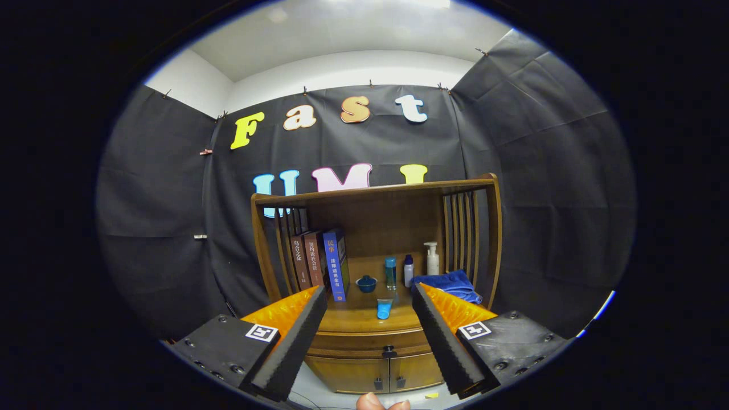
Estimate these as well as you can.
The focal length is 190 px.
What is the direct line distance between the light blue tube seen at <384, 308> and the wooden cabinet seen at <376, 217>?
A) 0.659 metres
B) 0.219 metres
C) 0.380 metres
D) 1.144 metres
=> C) 0.380 metres
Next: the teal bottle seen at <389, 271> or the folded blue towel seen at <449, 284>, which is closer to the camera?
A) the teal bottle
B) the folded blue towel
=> B) the folded blue towel
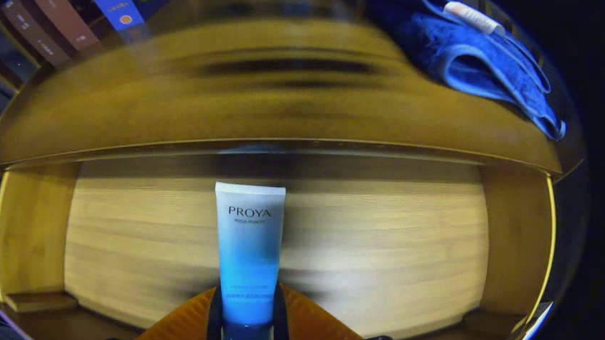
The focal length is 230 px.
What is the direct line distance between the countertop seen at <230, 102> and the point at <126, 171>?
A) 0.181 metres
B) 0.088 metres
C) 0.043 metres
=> A) 0.181 metres
